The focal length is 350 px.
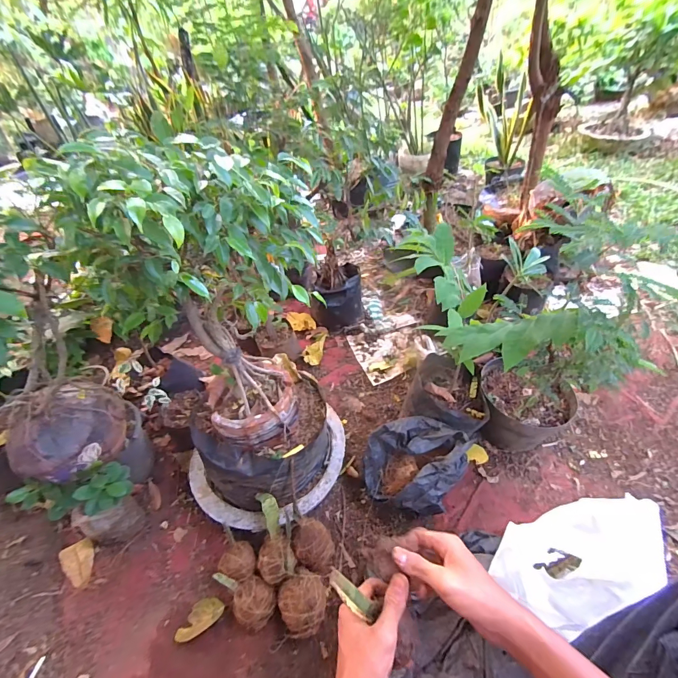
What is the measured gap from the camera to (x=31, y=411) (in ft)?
2.211

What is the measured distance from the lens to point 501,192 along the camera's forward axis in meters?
1.629

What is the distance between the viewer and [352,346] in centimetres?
116.9

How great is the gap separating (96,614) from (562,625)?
0.855m

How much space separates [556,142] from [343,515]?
2.660m

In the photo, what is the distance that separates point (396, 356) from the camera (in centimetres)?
112.6

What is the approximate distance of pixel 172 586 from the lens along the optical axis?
29.57 inches

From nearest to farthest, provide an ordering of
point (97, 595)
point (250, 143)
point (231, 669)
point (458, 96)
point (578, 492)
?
1. point (231, 669)
2. point (97, 595)
3. point (578, 492)
4. point (458, 96)
5. point (250, 143)

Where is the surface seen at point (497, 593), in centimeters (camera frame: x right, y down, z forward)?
(16.4, 26.3, 36.5)

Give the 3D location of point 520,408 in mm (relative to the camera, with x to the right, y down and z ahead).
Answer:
(423, 162, 823)

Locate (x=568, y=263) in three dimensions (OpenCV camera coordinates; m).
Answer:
(0.788, -0.261, 1.215)

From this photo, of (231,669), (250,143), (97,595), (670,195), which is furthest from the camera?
(670,195)

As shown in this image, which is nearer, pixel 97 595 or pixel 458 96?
pixel 97 595

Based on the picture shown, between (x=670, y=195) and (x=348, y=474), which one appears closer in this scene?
(x=348, y=474)

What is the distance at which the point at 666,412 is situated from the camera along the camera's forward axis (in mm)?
910

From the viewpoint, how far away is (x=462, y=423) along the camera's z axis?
777 millimetres

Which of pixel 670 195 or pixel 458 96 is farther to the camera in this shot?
pixel 670 195

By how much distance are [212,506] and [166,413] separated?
299 millimetres

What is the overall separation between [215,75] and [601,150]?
6.758 ft

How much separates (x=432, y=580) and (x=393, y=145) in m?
2.011

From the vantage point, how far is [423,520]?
0.782m

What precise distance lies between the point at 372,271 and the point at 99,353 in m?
1.083

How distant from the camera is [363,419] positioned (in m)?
0.980
